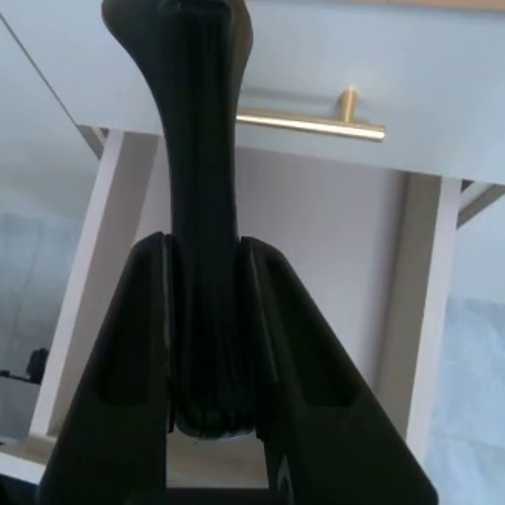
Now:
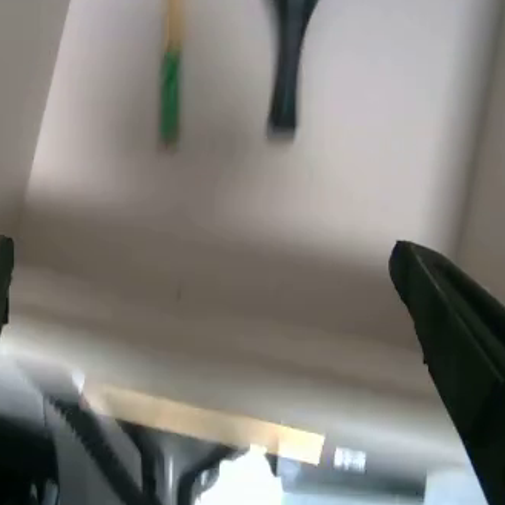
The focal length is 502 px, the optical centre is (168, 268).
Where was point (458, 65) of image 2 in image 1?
[380, 299]
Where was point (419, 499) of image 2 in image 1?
out of view
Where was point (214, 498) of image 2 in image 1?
out of view
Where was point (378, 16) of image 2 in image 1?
[328, 266]
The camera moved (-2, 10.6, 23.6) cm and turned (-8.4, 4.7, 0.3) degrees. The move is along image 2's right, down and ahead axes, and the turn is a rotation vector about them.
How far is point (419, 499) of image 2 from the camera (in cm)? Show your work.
Same point in image 1: out of view, so can't triangulate
Depth ≈ 68.8 cm
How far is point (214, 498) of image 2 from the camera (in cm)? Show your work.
Same point in image 1: out of view, so can't triangulate
Depth ≈ 74.9 cm
